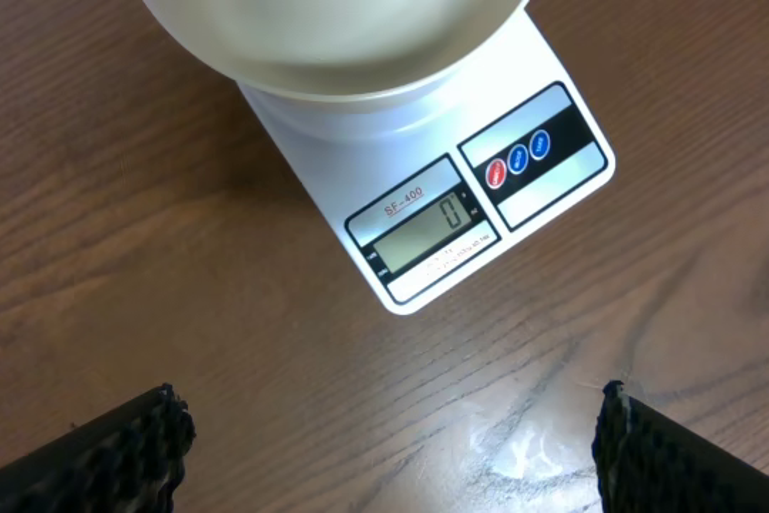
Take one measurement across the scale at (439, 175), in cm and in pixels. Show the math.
True span ≈ 15.1 cm
Edges: (318, 205), (552, 51)
Span in the image = √((552 − 318)² + (205 − 51)²) = 280 px
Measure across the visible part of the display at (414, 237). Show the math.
True span ≈ 5.0 cm
Edges: (383, 258), (461, 207)
Span in the image = √((461 − 383)² + (258 − 207)²) = 93 px
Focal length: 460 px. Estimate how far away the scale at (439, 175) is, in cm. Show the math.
Depth = focal length × true span / span in the image = 460 × 15.1 / 280 = 24.8 cm
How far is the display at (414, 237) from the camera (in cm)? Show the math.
Depth = focal length × true span / span in the image = 460 × 5.0 / 93 = 24.7 cm
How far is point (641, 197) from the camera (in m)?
0.269
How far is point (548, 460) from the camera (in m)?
0.264
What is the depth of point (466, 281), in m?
0.266
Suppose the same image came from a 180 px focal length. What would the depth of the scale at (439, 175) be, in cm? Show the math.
Depth = focal length × true span / span in the image = 180 × 15.1 / 280 = 9.7 cm
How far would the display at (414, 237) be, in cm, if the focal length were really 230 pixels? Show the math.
Depth = focal length × true span / span in the image = 230 × 5.0 / 93 = 12.4 cm
